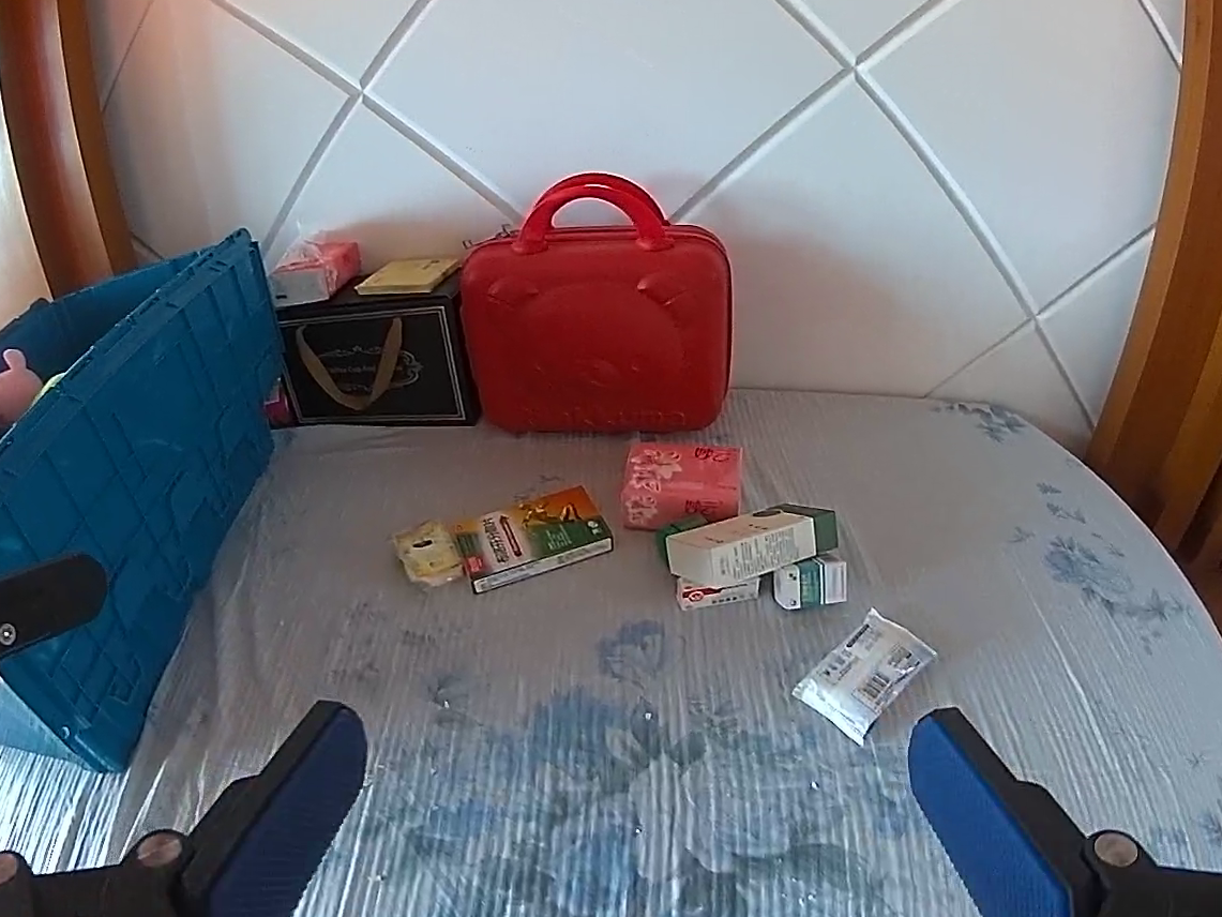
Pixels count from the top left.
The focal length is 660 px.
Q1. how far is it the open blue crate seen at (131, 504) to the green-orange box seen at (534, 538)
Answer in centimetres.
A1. 38.8 centimetres

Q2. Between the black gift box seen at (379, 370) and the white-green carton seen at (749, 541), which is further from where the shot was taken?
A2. The black gift box

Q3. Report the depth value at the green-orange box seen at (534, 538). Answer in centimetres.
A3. 64.3 centimetres

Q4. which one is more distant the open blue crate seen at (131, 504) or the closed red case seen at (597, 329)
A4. The closed red case

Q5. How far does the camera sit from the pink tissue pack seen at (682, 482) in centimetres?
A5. 64.9 centimetres

